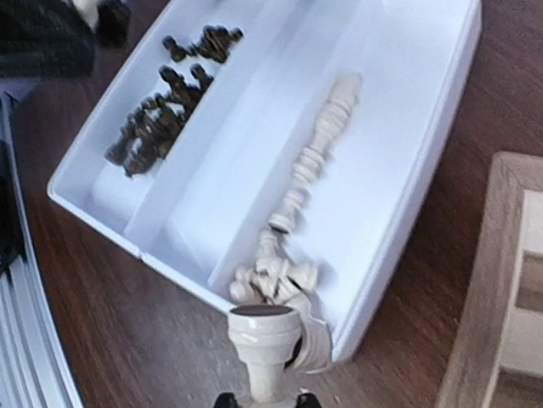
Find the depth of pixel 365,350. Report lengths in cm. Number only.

22

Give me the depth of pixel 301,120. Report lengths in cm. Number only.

26

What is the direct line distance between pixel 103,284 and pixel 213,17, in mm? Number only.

271

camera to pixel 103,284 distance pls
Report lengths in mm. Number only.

306

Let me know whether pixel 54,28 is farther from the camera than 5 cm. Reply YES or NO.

YES

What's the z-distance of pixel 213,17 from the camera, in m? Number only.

0.38

